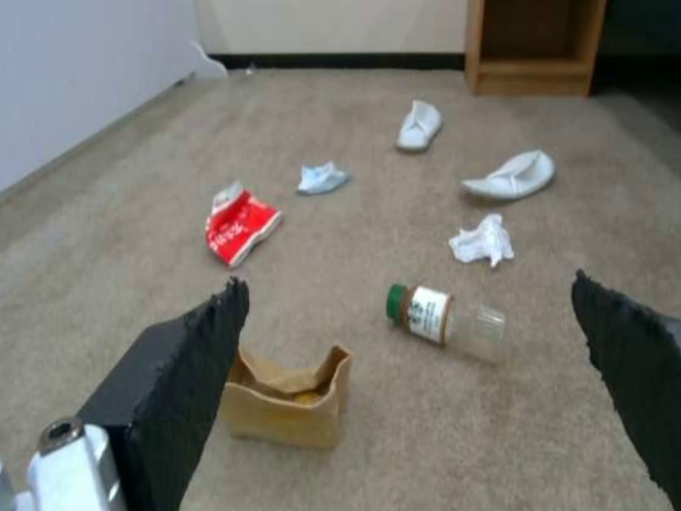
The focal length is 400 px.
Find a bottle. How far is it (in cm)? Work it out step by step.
Pixel: (433, 315)
Opposite edges: (387, 300), (504, 339)
Size in the image = sqrt((504 - 387)^2 + (339 - 300)^2) = 123 px
Actual size: about 16.3 cm
Distance = focal length * actual size / size in the image = 400 * 16.3 / 123 = 53.0 cm
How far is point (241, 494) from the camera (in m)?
0.42
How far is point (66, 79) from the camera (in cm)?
102.9
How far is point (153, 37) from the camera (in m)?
1.36
